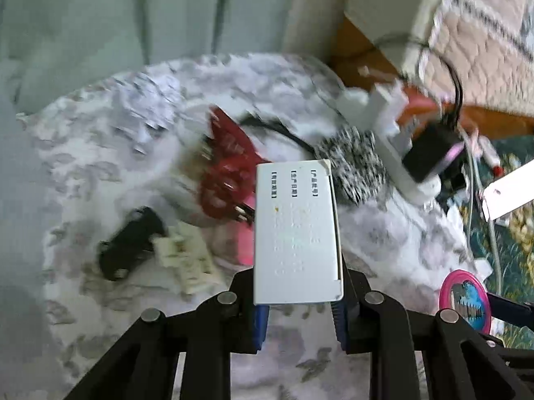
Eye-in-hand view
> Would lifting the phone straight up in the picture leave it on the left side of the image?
No.
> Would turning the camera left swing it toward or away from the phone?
Away from.
